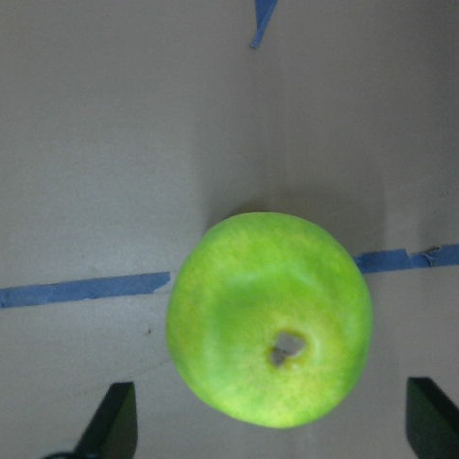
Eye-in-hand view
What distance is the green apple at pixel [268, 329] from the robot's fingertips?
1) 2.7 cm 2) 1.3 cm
1) 2.7 cm

